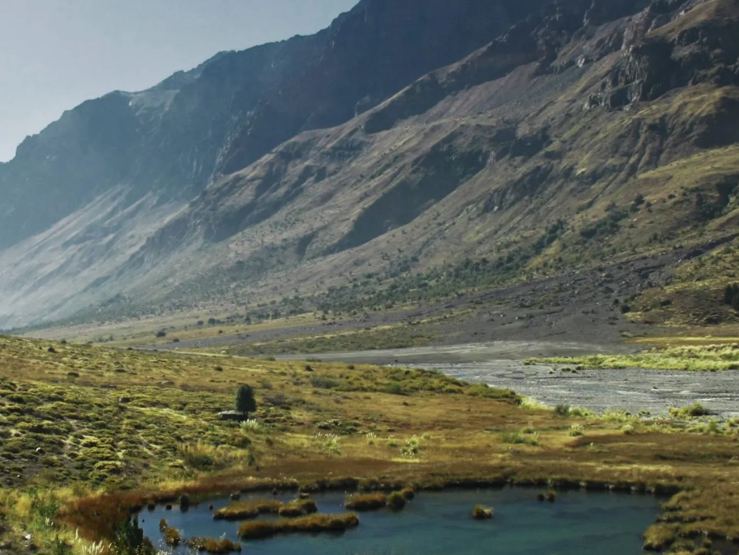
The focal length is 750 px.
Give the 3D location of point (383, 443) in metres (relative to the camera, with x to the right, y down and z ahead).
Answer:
(1.02, 13.46, 60.49)

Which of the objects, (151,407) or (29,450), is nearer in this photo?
(29,450)

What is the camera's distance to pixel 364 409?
255 feet

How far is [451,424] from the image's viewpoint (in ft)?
232

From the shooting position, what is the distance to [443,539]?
3607 cm

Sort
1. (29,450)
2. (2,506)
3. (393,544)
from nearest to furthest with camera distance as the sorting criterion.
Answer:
1. (2,506)
2. (393,544)
3. (29,450)

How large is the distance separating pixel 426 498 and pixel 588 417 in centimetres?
3359

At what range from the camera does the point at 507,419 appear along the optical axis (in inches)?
2900

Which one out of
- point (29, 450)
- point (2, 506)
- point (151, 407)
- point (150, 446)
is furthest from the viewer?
point (151, 407)

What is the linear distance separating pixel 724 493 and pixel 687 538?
7.50m

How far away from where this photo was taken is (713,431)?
2513 inches

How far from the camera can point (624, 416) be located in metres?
73.3

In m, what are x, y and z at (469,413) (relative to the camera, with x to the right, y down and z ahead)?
(9.84, 13.88, 77.06)

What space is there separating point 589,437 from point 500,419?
1181 centimetres

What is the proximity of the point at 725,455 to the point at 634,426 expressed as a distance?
13.7m

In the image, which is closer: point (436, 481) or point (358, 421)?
point (436, 481)

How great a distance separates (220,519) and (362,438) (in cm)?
2560

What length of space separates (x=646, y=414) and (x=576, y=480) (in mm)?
31061

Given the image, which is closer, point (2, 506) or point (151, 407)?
point (2, 506)

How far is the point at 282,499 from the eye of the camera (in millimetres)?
43254

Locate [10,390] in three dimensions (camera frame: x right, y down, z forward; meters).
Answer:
(-28.94, 9.07, 56.71)

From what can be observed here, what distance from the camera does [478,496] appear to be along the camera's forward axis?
44846 mm

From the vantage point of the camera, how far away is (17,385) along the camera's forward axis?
59433mm
